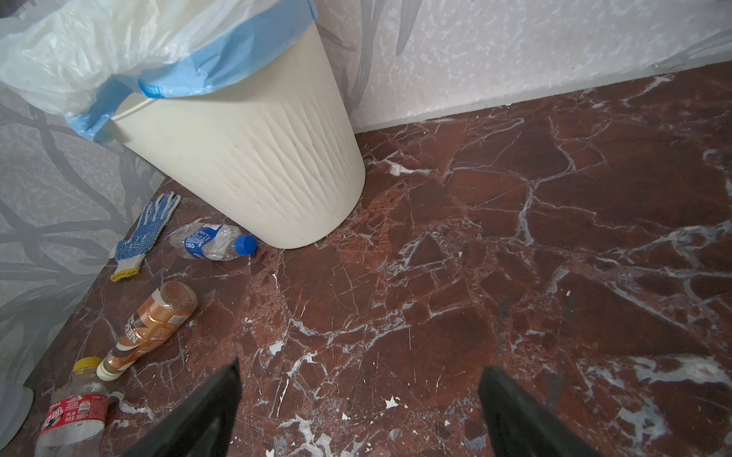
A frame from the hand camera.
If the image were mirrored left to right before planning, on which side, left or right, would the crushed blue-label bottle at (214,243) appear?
right
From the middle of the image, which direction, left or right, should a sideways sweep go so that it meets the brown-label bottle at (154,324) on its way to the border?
left
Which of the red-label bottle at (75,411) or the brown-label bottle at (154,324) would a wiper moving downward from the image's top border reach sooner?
the brown-label bottle
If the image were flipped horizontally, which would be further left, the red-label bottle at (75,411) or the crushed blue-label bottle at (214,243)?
the crushed blue-label bottle
